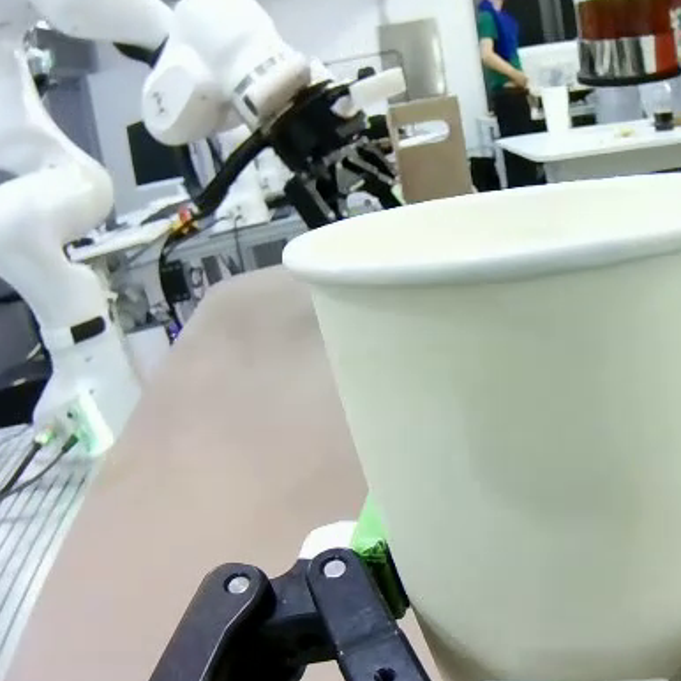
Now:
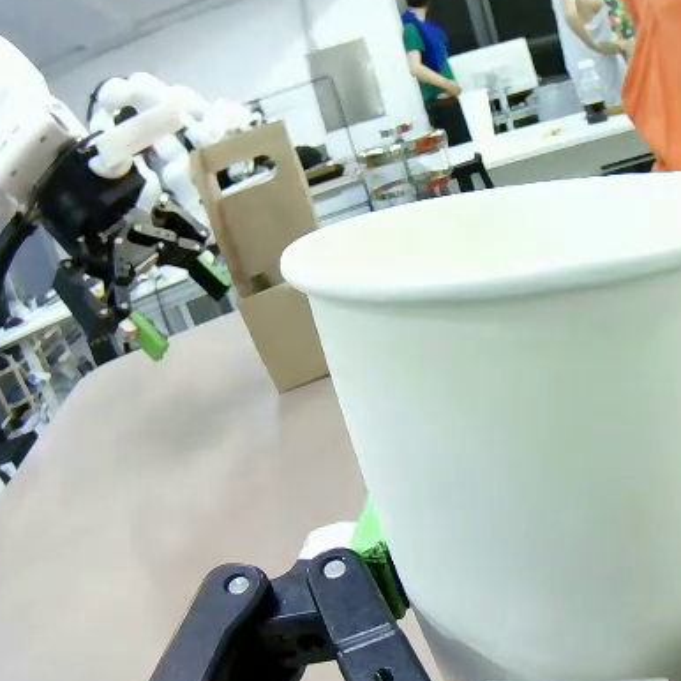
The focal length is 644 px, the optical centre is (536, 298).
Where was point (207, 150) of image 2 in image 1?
[395, 110]
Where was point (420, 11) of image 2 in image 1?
[497, 1]
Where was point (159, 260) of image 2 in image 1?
[363, 185]
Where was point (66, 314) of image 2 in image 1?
[143, 240]
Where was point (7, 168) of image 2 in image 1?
[265, 94]
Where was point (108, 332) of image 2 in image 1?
hidden
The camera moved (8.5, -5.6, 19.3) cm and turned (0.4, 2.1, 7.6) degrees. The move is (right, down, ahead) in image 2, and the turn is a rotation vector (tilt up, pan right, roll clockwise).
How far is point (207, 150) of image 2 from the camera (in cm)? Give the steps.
Same point in image 1: (395, 110)
Lens distortion: too large to triangulate
Estimated depth: about 52.1 cm
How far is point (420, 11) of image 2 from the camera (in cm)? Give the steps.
Same point in image 1: (497, 1)
Lens distortion: too large to triangulate
Estimated depth: about 419.1 cm
